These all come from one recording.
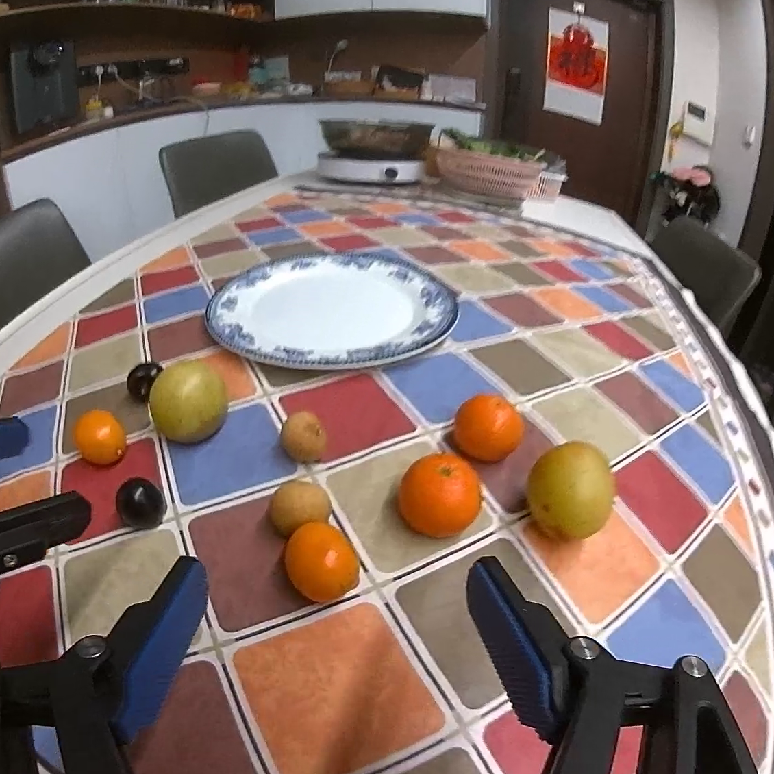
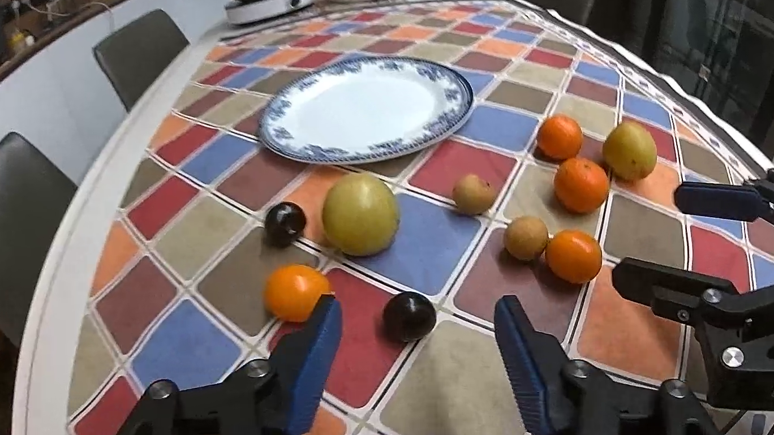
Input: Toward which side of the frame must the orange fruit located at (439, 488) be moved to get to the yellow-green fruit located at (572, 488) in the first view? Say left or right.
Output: right
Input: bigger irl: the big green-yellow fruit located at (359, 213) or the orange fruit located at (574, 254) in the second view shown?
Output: big green-yellow fruit
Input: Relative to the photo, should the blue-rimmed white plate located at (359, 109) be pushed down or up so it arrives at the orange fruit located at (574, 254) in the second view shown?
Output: down
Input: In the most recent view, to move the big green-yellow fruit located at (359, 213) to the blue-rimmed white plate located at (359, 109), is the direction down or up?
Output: up
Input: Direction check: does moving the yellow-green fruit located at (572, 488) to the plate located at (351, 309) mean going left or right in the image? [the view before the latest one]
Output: left
